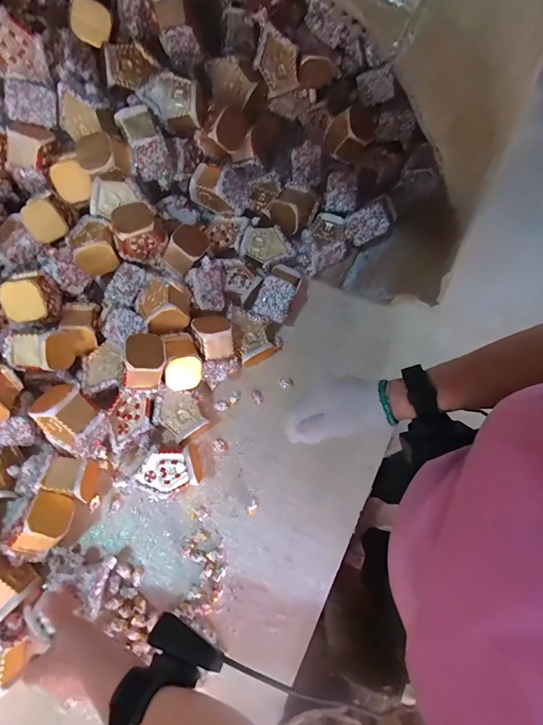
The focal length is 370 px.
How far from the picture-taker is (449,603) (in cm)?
25.6

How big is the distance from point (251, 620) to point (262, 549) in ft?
0.271

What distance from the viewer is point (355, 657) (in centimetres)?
56.6

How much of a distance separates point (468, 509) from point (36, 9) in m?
0.916

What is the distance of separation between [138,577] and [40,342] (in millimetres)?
322

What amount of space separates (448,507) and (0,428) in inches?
19.91

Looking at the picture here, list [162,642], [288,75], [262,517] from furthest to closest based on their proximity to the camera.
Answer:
[288,75]
[262,517]
[162,642]

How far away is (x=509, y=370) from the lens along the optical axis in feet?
1.198

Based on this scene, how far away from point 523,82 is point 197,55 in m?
0.475

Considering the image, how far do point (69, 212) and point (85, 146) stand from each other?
102 millimetres

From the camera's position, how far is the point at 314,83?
0.646 metres

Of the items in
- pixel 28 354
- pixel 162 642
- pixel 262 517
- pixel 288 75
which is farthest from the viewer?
pixel 288 75

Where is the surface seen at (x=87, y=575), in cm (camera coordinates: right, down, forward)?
(-21.7, 25.0, 44.0)

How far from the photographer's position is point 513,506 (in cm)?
25.4

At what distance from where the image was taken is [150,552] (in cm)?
49.4

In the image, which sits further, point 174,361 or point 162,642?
point 174,361

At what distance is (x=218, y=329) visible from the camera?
50.6cm

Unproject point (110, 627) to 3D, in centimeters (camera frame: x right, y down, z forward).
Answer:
(-19.5, 32.2, 45.5)

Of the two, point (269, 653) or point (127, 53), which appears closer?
point (269, 653)

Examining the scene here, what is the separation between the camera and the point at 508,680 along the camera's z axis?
0.647 feet

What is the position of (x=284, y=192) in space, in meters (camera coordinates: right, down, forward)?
(0.021, -0.277, 0.611)

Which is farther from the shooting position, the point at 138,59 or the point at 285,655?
the point at 138,59

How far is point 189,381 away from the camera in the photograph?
49.3 centimetres
